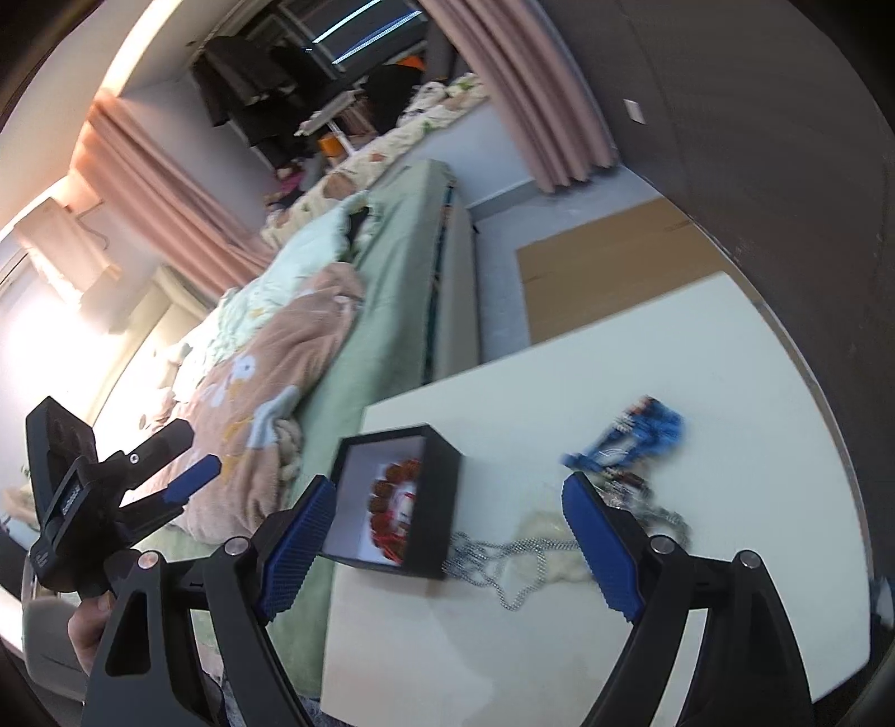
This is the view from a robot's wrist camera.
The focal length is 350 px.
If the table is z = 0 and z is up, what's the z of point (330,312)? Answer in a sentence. It's 3.5 centimeters up.
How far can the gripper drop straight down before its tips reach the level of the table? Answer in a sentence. The drop is 14.0 centimeters.
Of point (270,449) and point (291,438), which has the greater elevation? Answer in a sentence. It's point (270,449).
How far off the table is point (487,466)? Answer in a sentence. Its height is 0.0 centimeters.
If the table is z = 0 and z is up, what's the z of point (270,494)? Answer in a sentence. Its height is 2.7 centimeters.
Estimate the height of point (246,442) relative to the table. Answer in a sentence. It's 7.0 centimeters up.
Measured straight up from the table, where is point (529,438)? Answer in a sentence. It's 0.0 centimeters up.
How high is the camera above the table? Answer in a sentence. The camera is at 24.4 centimeters.
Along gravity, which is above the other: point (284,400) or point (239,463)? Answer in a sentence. Point (239,463) is higher.
